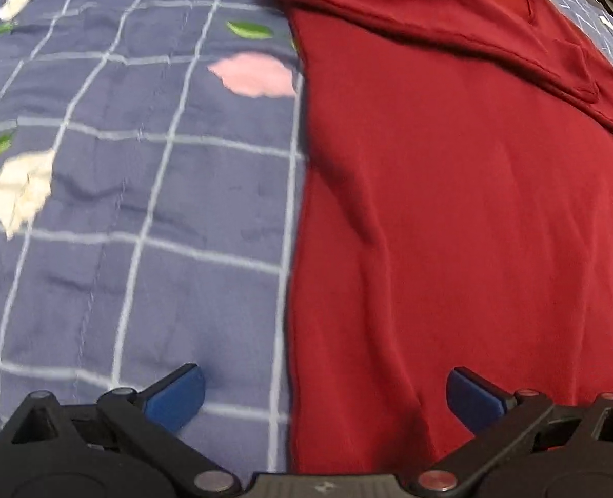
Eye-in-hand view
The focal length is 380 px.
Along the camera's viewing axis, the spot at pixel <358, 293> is 17.0 cm out.
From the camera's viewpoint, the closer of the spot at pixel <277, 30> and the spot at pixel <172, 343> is the spot at pixel <172, 343>.
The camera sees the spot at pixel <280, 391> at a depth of 15.1 cm.
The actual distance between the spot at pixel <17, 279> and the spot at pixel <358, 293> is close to 16.8 cm.
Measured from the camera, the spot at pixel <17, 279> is 14.6 cm away.
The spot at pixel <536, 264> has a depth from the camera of 20.1 cm.
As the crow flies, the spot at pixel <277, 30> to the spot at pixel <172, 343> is 21.7 cm.
